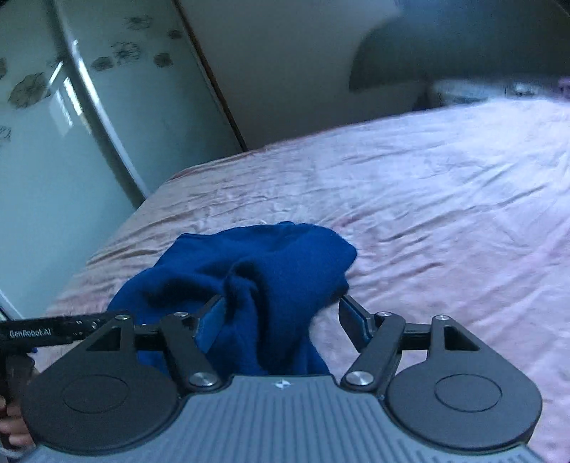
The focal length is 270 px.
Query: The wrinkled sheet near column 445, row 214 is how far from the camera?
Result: 22.4cm
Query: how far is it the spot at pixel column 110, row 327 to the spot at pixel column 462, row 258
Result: 22.9cm
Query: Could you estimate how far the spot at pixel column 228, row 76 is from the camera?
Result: 133.5cm
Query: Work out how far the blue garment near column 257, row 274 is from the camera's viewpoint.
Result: 16.3cm
